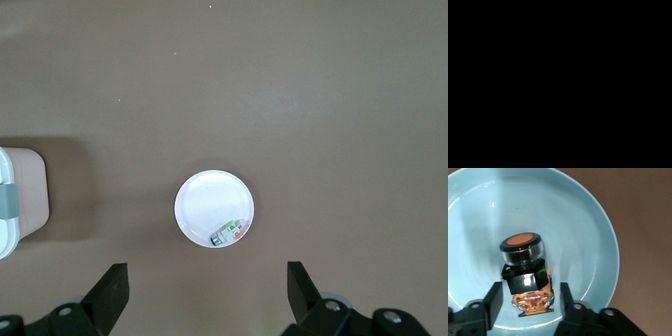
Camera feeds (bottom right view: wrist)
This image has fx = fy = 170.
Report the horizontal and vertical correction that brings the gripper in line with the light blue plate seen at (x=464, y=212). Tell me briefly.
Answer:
I'd say 2.3 inches to the left and 3.2 inches up.
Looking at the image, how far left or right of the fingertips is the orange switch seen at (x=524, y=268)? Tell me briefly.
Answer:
Close to 0.1 inches to the left.
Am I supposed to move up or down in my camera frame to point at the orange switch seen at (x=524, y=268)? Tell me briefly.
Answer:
It's up.
